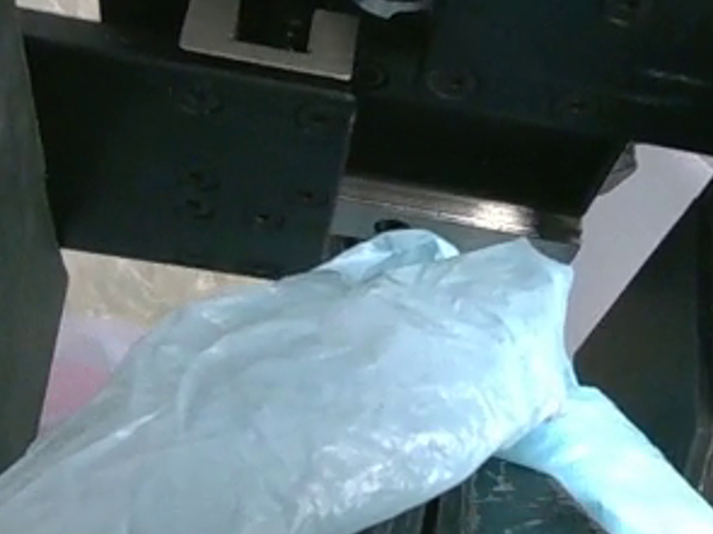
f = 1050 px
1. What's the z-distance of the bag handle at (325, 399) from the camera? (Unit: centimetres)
I'd estimate 9.3 centimetres.
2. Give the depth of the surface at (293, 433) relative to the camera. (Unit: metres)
It's 0.091 metres away.
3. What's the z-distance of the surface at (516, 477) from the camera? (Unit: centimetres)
I'd estimate 9.7 centimetres.
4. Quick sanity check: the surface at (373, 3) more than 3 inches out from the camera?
Yes
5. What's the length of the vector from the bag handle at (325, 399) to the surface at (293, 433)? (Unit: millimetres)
That's roughly 4 millimetres.
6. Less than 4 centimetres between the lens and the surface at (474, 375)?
No
